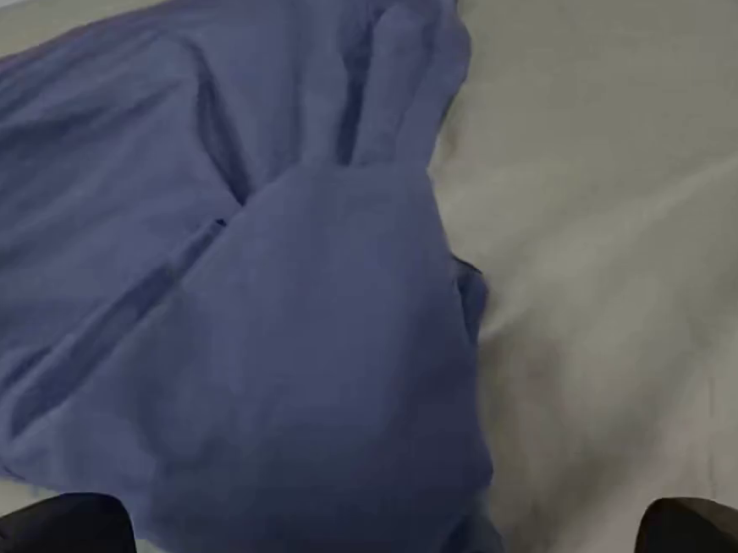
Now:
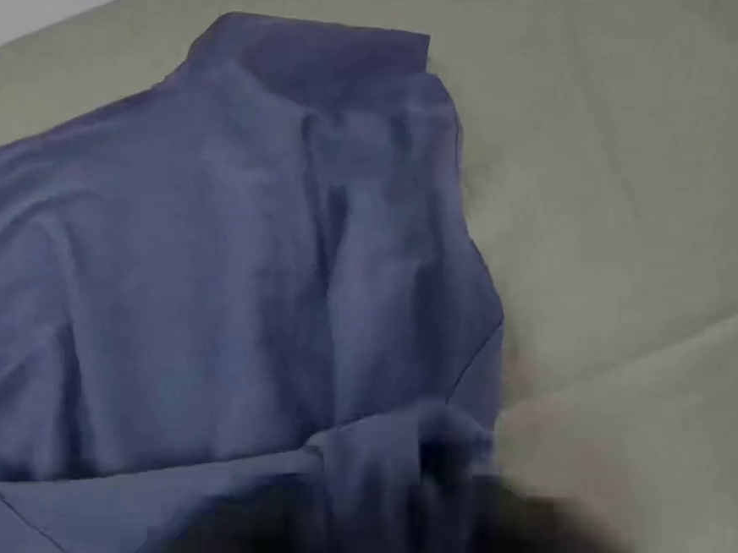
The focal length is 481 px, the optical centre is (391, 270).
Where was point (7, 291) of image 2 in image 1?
[146, 65]
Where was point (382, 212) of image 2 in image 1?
[406, 9]
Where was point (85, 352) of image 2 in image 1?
[212, 77]
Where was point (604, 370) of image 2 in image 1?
[534, 74]
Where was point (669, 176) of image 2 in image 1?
[598, 13]
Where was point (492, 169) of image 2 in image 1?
[478, 5]
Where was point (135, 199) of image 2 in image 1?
[246, 15]
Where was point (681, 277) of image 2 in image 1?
[593, 48]
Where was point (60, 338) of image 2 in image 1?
[193, 75]
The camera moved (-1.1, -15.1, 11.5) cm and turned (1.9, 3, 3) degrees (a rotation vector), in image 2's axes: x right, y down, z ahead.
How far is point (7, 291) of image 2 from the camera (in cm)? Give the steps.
In image 1: (146, 65)
Lens distortion: too large to triangulate
Depth ≈ 20.5 cm
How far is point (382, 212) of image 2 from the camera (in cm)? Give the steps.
In image 1: (406, 9)
Lens distortion: too large to triangulate
Depth ≈ 20.3 cm
